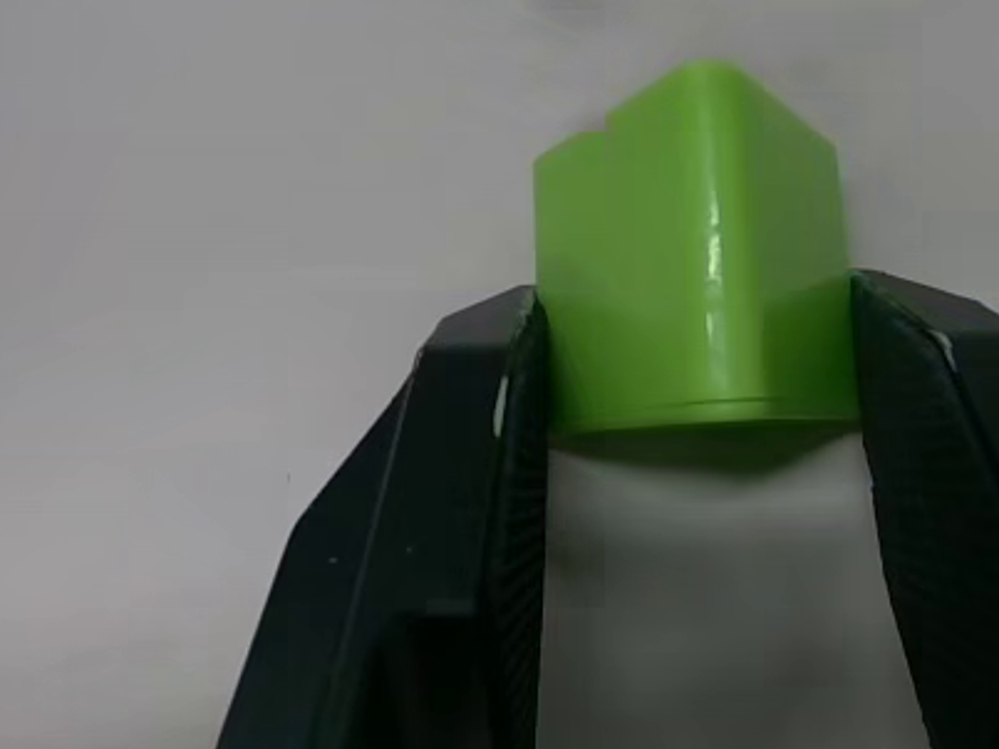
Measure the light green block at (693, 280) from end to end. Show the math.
Real size ≈ 3.9 cm
Edge pixels: (677, 67), (708, 470)
Size in the image = sqrt((708 - 677)^2 + (470 - 67)^2) = 404 px
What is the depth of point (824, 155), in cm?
9.8
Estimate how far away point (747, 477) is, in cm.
9.4
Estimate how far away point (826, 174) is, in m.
0.097
